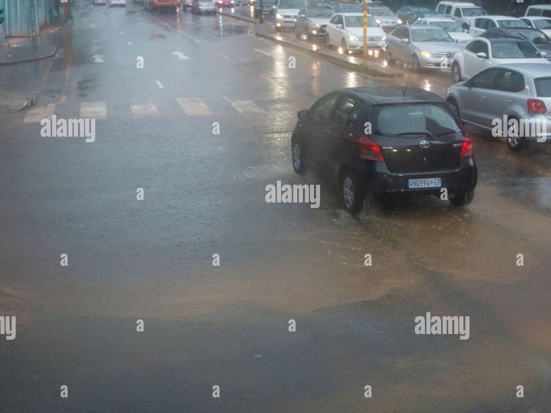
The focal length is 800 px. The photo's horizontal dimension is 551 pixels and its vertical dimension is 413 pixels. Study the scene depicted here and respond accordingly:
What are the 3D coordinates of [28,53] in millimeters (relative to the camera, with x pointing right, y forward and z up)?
(-10479, 34112, 6468)

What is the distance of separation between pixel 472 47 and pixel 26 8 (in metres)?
29.0

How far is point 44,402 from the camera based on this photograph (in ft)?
18.7

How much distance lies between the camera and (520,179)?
41.1 feet

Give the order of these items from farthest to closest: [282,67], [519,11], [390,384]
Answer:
1. [519,11]
2. [282,67]
3. [390,384]

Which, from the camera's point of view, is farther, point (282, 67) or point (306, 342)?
point (282, 67)

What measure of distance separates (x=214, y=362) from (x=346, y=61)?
24.1 metres

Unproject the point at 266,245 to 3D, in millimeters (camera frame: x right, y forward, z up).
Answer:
(-104, 9397, -463)

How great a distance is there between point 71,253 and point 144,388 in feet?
12.2

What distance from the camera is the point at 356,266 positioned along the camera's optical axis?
860cm

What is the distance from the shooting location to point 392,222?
10.3 m

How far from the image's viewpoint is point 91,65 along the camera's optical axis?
96.7 ft

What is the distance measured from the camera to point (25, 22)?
44.6m

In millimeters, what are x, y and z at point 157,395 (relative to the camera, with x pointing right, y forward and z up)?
(-855, 5766, -1368)

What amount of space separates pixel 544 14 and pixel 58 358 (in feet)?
120

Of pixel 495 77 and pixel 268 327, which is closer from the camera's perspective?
pixel 268 327

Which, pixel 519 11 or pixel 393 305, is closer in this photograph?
pixel 393 305

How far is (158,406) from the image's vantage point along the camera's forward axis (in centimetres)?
559

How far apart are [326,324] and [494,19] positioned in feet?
90.8

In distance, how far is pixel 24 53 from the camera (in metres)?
34.4

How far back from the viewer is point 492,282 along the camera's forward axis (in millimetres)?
8069

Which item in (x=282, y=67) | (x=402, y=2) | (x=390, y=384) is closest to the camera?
(x=390, y=384)

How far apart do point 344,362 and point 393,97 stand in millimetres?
5234
